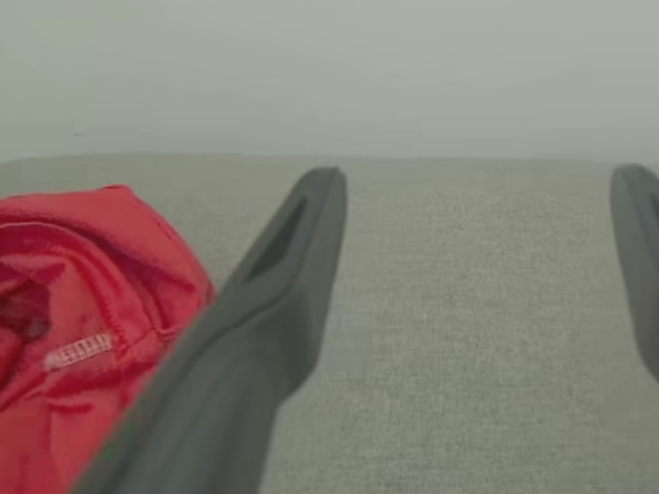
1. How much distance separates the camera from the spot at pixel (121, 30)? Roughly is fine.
approx. 64 cm
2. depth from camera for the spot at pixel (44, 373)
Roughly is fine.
approx. 31 cm
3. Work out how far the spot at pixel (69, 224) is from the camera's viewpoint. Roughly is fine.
approx. 31 cm
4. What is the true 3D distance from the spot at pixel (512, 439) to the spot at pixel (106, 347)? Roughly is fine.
approx. 16 cm
